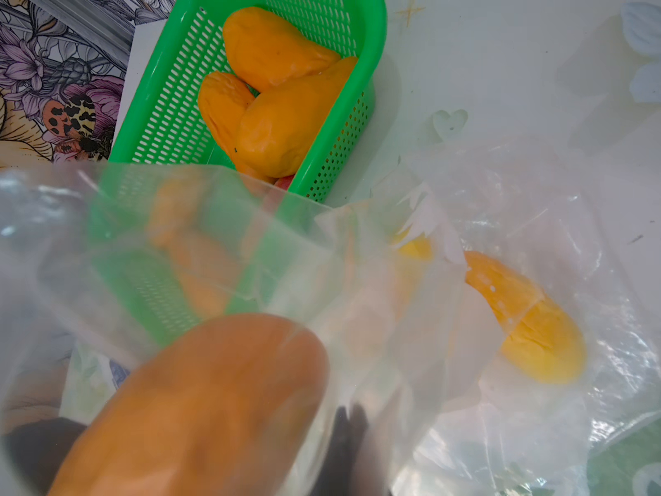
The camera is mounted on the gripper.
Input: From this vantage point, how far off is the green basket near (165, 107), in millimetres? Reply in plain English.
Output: 362mm or so.
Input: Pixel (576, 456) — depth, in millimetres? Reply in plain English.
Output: Looks like 205mm.
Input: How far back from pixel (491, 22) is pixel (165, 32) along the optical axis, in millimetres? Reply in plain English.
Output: That's about 65mm.
